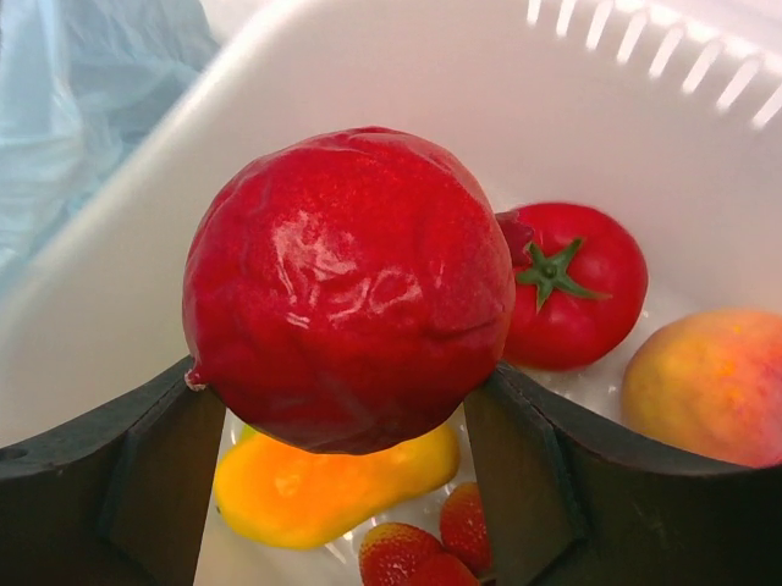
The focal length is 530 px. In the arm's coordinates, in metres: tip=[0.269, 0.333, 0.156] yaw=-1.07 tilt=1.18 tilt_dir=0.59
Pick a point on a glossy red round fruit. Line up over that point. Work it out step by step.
Glossy red round fruit: pixel (345, 281)
Going straight down, the gripper lands at: (344, 357)
Offset right in the picture ≈ 0.013 m
Offset up in the picture ≈ 0.003 m
Picture right, in the arm's axes = (cos(yaw), sin(yaw)) = (cos(-1.07), sin(-1.07)) = (0.480, -0.877)
Picture up, in the arm's axes = (-sin(yaw), cos(yaw)) = (0.877, 0.480)
Move = offset right · picture right + offset up · picture up = 0.013 · (0.480, -0.877) + 0.003 · (0.877, 0.480) = (0.009, -0.010) m
Target = tip + move = (0.269, 0.333) + (0.009, -0.010) = (0.278, 0.323) m
Distance to move = √(0.009² + (-0.010)²) = 0.013 m
Lined up before moving (within 0.02 m)? 0.013 < 0.02, so yes
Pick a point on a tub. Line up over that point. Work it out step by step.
Tub: pixel (697, 136)
Going straight down, the gripper lands at: (344, 357)
Offset right in the picture ≈ 0.119 m
Offset up in the picture ≈ 0.082 m
Picture right, in the arm's axes = (cos(yaw), sin(yaw)) = (cos(-1.07), sin(-1.07)) = (0.480, -0.877)
Picture up, in the arm's axes = (-sin(yaw), cos(yaw)) = (0.877, 0.480)
Move = offset right · picture right + offset up · picture up = 0.119 · (0.480, -0.877) + 0.082 · (0.877, 0.480) = (0.129, -0.065) m
Target = tip + move = (0.269, 0.333) + (0.129, -0.065) = (0.398, 0.268) m
Distance to move = √(0.129² + (-0.065)²) = 0.144 m
Lined up before moving (within 0.02 m)? 0.144 ≥ 0.02, so no
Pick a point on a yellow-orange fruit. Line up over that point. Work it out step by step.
Yellow-orange fruit: pixel (331, 490)
Going straight down, the gripper lands at: (344, 357)
Offset right in the picture ≈ -0.028 m
Offset up in the picture ≈ -0.042 m
Picture right, in the arm's axes = (cos(yaw), sin(yaw)) = (cos(-1.07), sin(-1.07)) = (0.480, -0.877)
Picture up, in the arm's axes = (-sin(yaw), cos(yaw)) = (0.877, 0.480)
Move = offset right · picture right + offset up · picture up = -0.028 · (0.480, -0.877) + (-0.042) · (0.877, 0.480) = (-0.050, 0.004) m
Target = tip + move = (0.269, 0.333) + (-0.050, 0.004) = (0.219, 0.337) m
Distance to move = √((-0.050)² + 0.004²) = 0.050 m
Lined up before moving (within 0.02 m)? 0.050 ≥ 0.02, so no
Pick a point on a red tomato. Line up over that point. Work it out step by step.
Red tomato: pixel (581, 286)
Going straight down, the gripper lands at: (344, 357)
Offset right in the picture ≈ 0.084 m
Offset up in the picture ≈ 0.043 m
Picture right, in the arm's axes = (cos(yaw), sin(yaw)) = (cos(-1.07), sin(-1.07)) = (0.480, -0.877)
Picture up, in the arm's axes = (-sin(yaw), cos(yaw)) = (0.877, 0.480)
Move = offset right · picture right + offset up · picture up = 0.084 · (0.480, -0.877) + 0.043 · (0.877, 0.480) = (0.078, -0.053) m
Target = tip + move = (0.269, 0.333) + (0.078, -0.053) = (0.347, 0.280) m
Distance to move = √(0.078² + (-0.053)²) = 0.094 m
Lined up before moving (within 0.02 m)? 0.094 ≥ 0.02, so no
